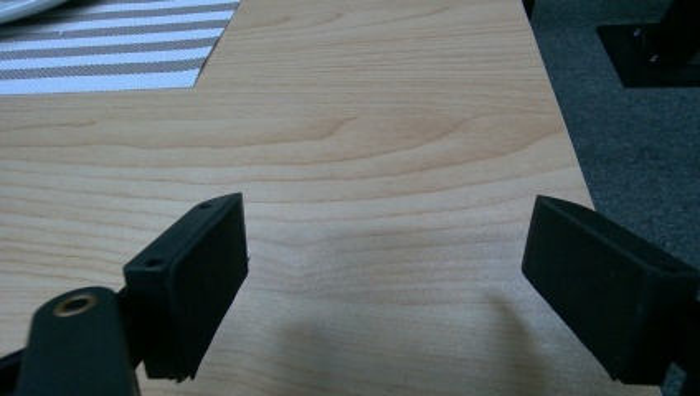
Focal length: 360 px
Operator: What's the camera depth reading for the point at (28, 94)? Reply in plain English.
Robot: Maybe 0.210 m.
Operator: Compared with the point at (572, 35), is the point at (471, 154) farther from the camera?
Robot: Nope
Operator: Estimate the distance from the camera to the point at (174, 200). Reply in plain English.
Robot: 0.150 m, roughly.
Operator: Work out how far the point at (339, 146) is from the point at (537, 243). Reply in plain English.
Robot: Estimated: 0.092 m.
